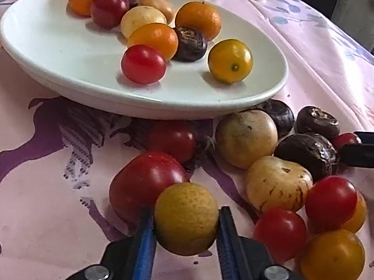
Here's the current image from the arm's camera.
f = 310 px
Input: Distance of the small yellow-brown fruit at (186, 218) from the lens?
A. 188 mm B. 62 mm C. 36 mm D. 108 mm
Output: D
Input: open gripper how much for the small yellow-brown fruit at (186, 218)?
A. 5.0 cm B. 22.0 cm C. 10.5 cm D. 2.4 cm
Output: D
